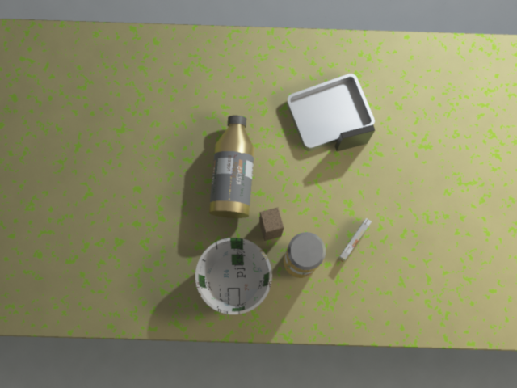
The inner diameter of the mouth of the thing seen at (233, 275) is 105 millimetres.
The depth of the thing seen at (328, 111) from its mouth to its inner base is 19 millimetres.
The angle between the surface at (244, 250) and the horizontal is 76°.
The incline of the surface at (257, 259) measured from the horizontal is 76°.
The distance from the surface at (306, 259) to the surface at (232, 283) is 170 millimetres.
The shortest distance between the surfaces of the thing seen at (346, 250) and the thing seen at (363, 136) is 120 millimetres.
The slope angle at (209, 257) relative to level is 78°.
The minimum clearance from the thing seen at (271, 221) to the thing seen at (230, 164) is 17 millimetres.
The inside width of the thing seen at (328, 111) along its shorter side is 86 millimetres.
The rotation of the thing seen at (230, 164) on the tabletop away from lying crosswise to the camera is 86°.
